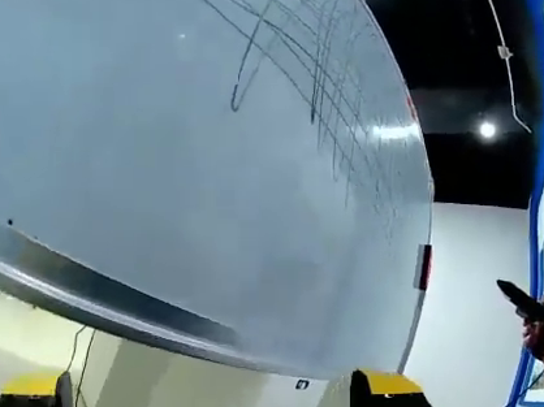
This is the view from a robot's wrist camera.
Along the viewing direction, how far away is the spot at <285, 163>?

about 0.158 meters

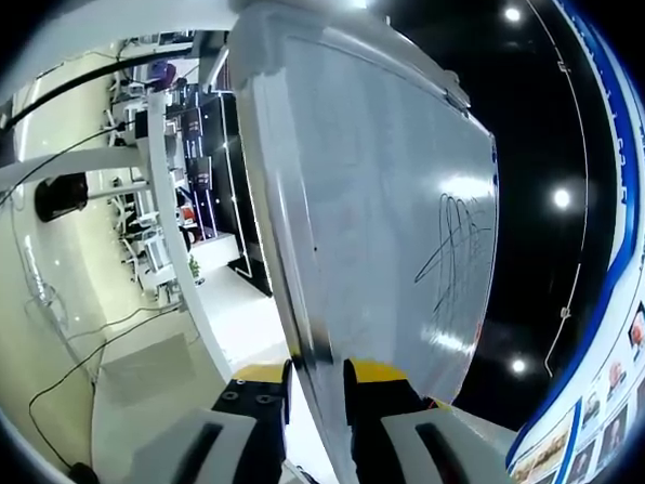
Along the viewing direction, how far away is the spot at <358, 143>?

about 0.119 meters

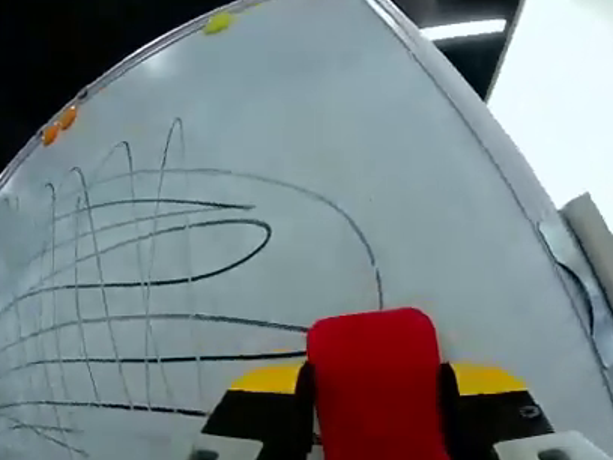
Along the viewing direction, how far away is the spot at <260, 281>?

about 0.147 meters

